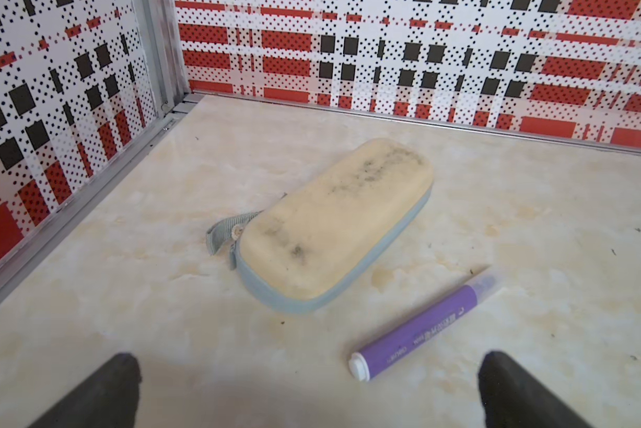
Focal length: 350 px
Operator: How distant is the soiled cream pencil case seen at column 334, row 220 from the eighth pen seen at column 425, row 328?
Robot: approx 0.084 meters
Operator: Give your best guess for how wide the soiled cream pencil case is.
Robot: Maybe 0.071 meters.
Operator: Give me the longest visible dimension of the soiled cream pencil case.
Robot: I'd guess 0.170 meters.
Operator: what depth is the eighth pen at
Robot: Estimated at 0.220 meters.
